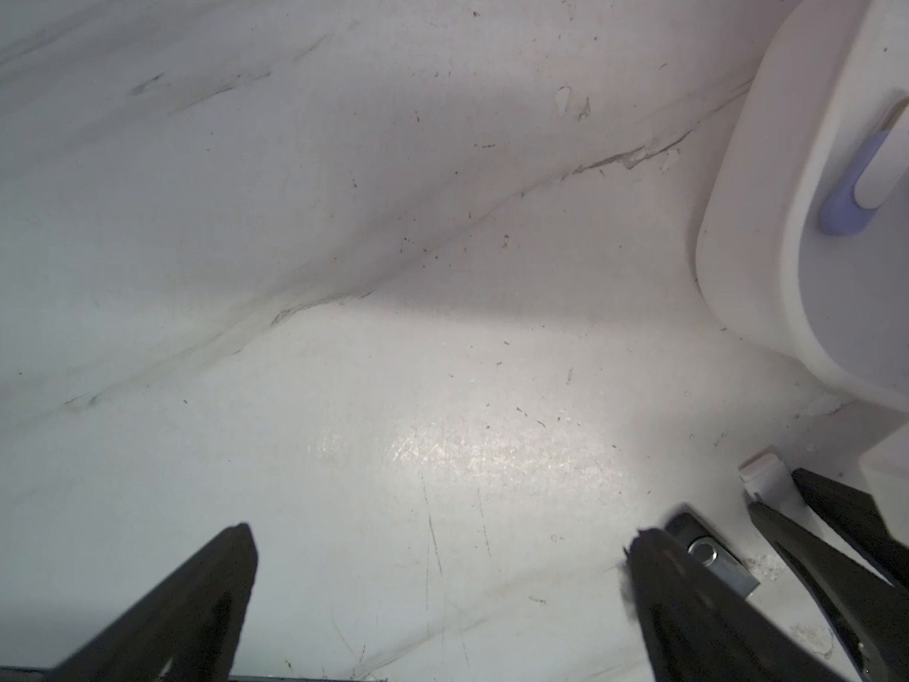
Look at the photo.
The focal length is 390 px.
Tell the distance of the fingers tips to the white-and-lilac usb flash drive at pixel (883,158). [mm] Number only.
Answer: 236
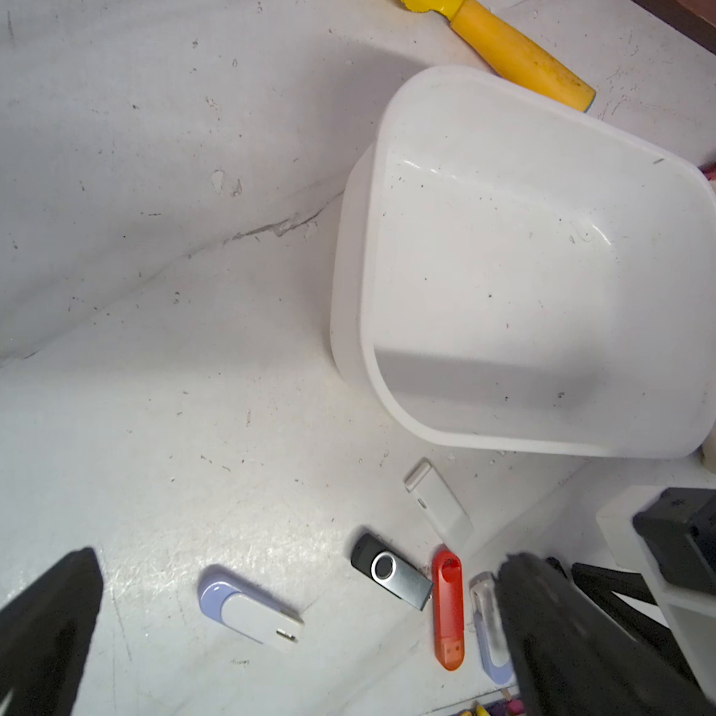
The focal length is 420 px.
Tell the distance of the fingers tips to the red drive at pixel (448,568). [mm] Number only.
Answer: 198
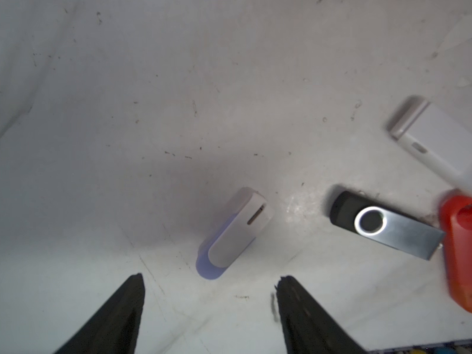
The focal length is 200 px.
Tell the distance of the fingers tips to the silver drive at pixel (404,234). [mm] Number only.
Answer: 101
